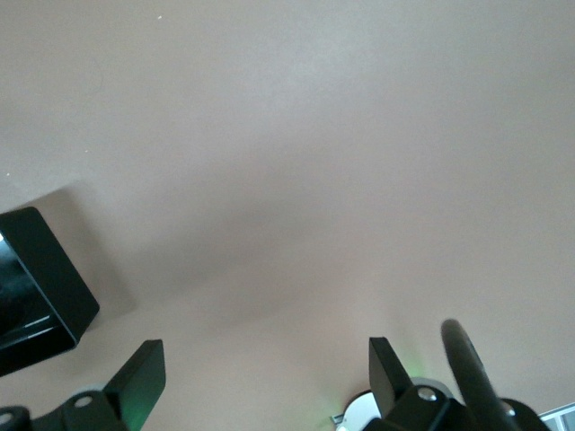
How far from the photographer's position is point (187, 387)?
27.93 inches

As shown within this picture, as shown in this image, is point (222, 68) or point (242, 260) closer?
point (222, 68)

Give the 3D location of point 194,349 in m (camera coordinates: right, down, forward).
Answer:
(-0.188, 0.262, 0.683)

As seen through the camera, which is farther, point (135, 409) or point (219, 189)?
point (219, 189)

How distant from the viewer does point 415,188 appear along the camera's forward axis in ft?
1.967

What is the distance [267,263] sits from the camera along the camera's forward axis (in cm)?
63.3

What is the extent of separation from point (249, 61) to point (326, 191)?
241 millimetres

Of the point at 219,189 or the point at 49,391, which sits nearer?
the point at 219,189

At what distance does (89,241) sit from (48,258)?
0.071 meters

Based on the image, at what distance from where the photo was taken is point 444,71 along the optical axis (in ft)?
1.788

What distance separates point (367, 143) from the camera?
0.575 metres

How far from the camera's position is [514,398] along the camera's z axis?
74.0cm

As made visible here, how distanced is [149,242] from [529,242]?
0.691m

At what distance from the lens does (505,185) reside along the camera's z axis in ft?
1.976

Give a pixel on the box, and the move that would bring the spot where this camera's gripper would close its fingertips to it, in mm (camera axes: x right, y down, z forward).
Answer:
(36, 278), offset (-360, 31, 340)

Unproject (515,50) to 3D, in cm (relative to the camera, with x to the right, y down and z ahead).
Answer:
(35.3, -26.0, 53.9)

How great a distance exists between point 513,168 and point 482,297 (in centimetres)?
25.1

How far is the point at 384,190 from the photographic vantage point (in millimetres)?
599
